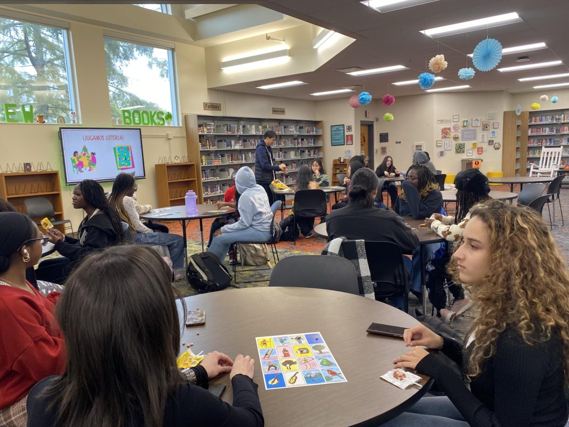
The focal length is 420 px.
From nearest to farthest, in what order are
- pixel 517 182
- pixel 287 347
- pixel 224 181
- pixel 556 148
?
pixel 287 347, pixel 517 182, pixel 224 181, pixel 556 148

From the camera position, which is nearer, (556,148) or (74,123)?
(74,123)

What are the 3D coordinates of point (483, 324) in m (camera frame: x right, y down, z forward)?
(0.56, 0.31, 1.18)

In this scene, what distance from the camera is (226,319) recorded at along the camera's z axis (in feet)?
5.57

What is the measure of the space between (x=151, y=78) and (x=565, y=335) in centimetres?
906

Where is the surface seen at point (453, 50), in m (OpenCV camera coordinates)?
(3.00, -2.89, 7.48)

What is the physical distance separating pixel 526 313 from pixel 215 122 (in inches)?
381

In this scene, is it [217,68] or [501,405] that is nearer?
[501,405]

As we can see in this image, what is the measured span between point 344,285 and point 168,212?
10.5 feet

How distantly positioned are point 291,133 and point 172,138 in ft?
13.8

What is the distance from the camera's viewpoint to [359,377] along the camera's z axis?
1235 mm

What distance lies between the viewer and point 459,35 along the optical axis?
6.44m

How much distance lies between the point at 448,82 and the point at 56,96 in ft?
30.9

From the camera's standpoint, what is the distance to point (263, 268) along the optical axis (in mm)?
5112

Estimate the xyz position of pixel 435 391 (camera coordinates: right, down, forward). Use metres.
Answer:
(0.61, 0.72, 1.69)

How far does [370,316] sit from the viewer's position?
1688 mm

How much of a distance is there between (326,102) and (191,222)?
684cm

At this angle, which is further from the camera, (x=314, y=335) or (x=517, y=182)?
(x=517, y=182)

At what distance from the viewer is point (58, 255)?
6176 millimetres

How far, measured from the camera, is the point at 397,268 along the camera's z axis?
276 cm

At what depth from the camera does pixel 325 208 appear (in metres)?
6.16

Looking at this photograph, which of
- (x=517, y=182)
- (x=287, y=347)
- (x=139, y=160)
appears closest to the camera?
(x=287, y=347)

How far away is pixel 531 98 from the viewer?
14439 mm
